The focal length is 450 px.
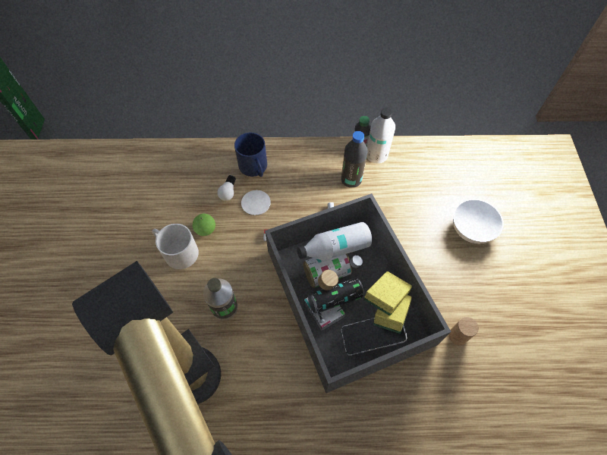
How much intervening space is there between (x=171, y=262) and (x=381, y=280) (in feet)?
1.777

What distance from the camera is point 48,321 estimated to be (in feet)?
3.759

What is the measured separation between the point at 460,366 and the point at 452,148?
0.676m

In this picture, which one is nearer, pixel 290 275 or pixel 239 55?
pixel 290 275

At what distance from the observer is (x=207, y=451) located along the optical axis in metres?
0.629

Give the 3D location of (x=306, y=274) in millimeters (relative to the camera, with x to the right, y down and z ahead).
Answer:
(9, 124, 1180)

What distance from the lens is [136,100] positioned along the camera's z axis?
7.710ft

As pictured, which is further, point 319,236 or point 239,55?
point 239,55

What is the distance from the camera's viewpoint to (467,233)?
1.266m

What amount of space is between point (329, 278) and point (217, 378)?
13.78 inches

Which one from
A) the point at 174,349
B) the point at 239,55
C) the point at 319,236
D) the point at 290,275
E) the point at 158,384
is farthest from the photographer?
the point at 239,55

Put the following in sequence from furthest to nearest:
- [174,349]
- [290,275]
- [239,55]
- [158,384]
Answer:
[239,55] > [290,275] > [174,349] > [158,384]

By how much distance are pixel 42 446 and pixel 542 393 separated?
3.777 ft

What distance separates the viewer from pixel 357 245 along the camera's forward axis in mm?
1123

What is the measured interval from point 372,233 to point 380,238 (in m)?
0.054

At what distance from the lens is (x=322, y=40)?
2.577m

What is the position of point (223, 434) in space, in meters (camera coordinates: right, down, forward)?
(-0.181, 0.467, 1.020)

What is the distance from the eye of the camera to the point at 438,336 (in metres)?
1.007

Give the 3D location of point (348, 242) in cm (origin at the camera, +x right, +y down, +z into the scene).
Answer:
(11.1, 3.6, 110.9)

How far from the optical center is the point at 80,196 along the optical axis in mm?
1331

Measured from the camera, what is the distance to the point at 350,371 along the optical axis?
970mm

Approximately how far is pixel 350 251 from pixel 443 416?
43.7cm
